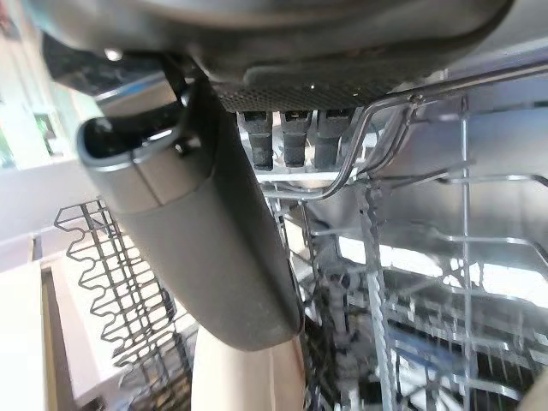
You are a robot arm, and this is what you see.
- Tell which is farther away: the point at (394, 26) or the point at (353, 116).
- The point at (353, 116)
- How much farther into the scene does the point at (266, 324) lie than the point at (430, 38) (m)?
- Approximately 0.04 m
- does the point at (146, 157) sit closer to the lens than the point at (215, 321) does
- Yes
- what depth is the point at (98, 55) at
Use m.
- Approximately 0.05 m
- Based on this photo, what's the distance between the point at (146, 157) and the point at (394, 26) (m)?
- Approximately 0.05 m
